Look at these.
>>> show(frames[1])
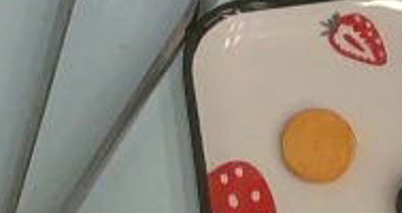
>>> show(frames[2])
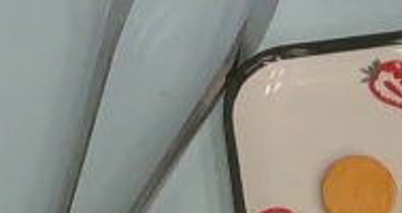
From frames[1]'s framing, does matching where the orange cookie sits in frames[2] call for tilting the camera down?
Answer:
No.
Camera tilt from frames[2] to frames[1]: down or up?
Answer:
Down.
